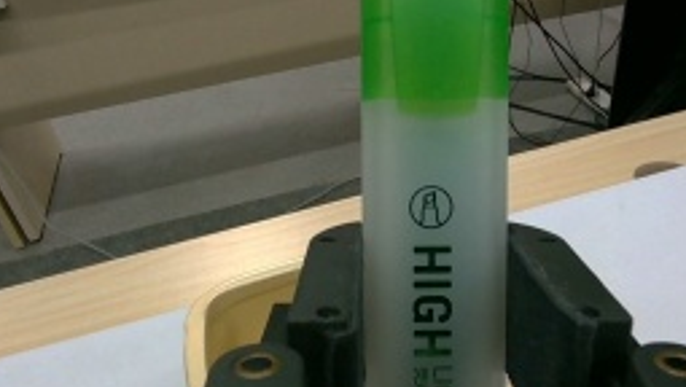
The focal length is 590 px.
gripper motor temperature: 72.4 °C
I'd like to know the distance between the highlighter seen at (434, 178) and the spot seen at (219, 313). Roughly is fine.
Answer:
12 cm
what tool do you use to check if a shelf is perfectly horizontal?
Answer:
a spirit level
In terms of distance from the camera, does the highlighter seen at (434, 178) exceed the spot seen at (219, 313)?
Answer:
no
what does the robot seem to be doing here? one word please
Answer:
grasping
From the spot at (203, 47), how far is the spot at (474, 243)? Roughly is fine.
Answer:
151 cm
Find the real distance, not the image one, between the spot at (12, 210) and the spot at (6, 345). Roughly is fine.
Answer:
135 cm
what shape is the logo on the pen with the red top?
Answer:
the top of the pen is actually green, not red, and its logo is round.
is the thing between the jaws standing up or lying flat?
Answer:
standing upright
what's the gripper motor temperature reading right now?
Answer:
72.4 °c
